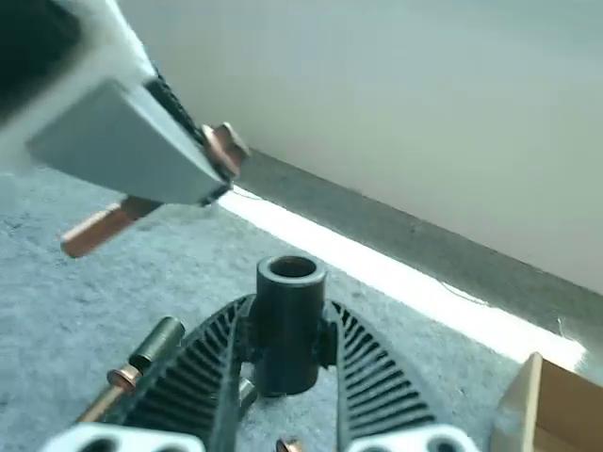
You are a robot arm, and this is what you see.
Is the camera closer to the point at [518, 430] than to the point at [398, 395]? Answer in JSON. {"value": false}
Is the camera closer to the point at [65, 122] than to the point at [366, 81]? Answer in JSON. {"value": true}
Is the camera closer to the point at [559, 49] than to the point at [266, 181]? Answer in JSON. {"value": true}
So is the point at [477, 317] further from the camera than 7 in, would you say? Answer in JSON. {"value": true}
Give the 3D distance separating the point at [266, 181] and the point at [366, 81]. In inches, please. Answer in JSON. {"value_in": 6}
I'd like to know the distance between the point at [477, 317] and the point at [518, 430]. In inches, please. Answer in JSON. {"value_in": 6}
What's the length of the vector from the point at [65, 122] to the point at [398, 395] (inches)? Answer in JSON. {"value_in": 3}
